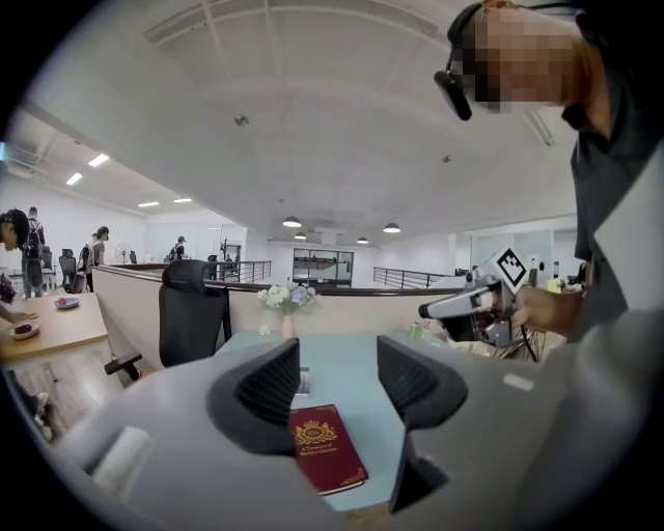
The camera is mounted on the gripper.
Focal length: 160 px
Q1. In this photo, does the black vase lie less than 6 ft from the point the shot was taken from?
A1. I can't find the black vase in this picture.

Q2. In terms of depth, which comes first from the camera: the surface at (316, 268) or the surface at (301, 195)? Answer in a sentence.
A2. Pretty sure it's the surface at (301, 195).

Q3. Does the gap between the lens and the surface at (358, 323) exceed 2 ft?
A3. yes

